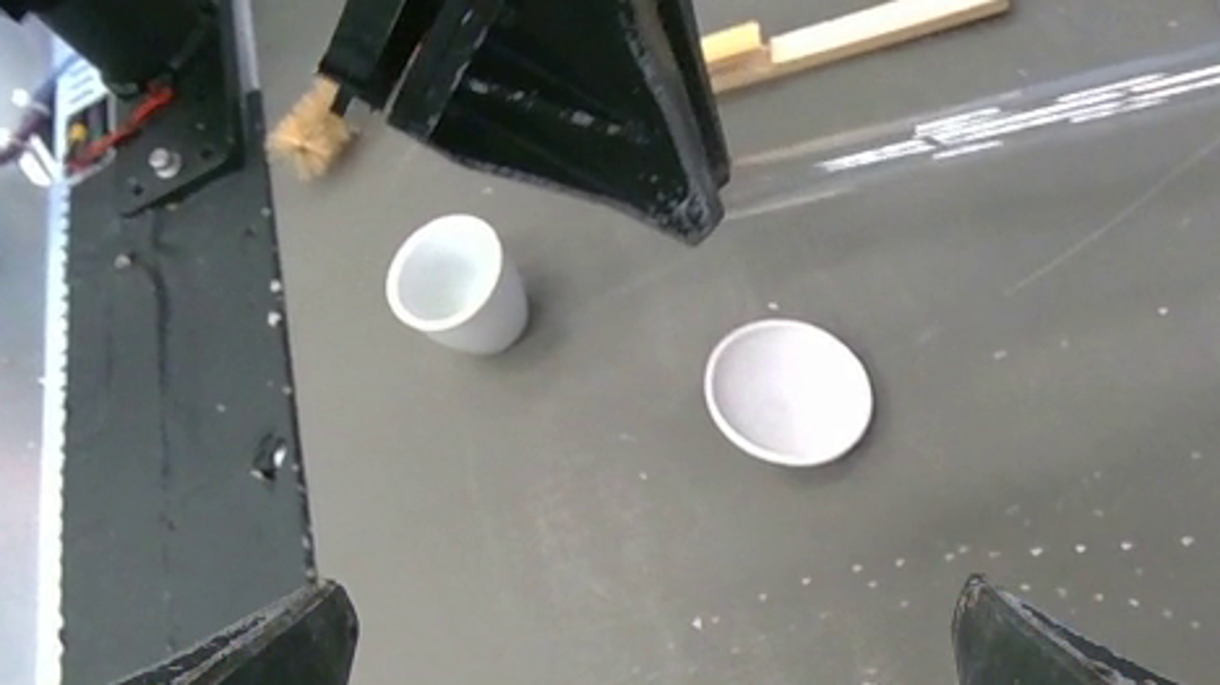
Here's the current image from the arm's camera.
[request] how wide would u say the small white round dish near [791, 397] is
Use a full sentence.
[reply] The small white round dish near [791, 397] is approximately 5.3 cm in width.
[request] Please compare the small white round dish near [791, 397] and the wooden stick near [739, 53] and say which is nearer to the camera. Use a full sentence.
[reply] Looking at the small white round dish near [791, 397] and the wooden stick near [739, 53], the camera sits closer to the small white round dish.
